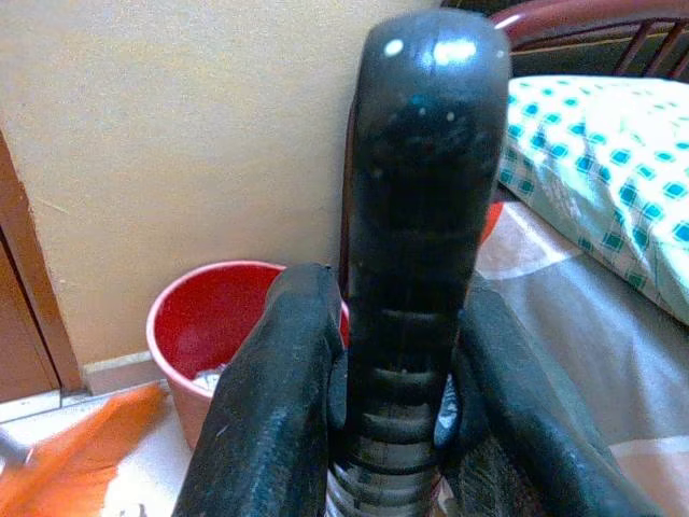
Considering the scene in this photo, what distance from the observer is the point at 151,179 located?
59.5cm

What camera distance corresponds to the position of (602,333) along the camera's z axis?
0.412m

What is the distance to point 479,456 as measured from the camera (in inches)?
2.51

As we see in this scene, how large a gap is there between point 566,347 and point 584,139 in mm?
207

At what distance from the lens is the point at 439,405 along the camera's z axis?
6.9 cm

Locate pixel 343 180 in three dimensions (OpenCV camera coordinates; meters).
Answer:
(-0.001, -0.116, 0.716)

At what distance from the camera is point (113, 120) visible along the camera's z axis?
52.7cm

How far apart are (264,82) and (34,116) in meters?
0.265

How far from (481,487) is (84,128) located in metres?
0.592

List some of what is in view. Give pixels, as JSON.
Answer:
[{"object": "ribbed black dustpan handle", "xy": [422, 215]}]

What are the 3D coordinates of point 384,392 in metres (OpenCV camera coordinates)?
(0.006, 0.021, 0.065)

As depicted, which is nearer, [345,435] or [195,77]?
[345,435]

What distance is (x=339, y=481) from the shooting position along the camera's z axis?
7.7 centimetres

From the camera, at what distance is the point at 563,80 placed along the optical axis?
495mm

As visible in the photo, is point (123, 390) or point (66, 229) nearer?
point (66, 229)

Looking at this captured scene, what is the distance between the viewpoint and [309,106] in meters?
0.617

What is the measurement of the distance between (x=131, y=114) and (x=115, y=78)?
0.150 feet
